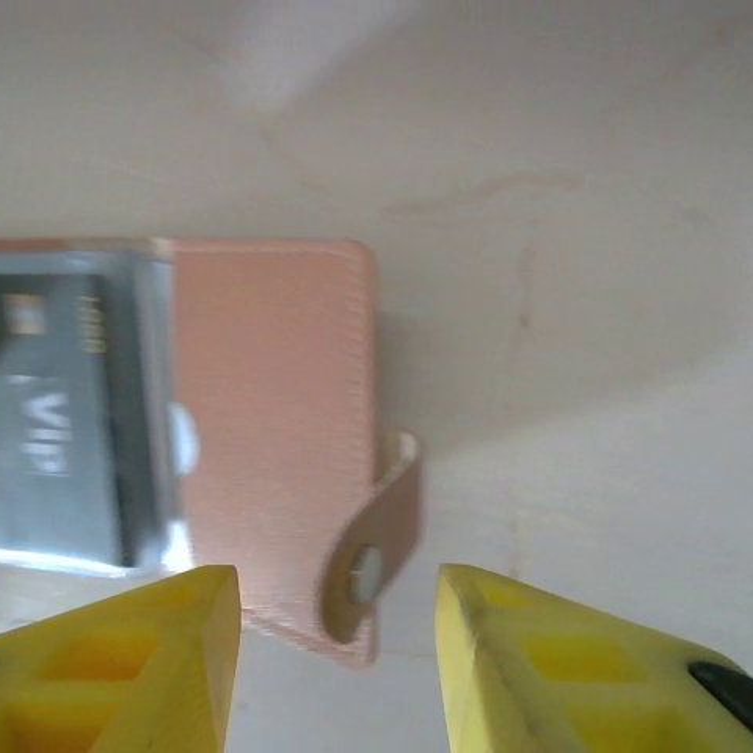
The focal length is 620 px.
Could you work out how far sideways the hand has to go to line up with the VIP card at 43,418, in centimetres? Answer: Left 8.5 cm.
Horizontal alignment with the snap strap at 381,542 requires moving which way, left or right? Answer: Right.
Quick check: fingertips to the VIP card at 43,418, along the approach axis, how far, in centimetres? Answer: 8.3 cm.
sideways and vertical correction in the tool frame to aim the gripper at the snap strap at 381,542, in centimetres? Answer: Right 1.1 cm, down 3.1 cm.
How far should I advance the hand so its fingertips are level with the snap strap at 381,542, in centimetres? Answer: 4.7 cm.
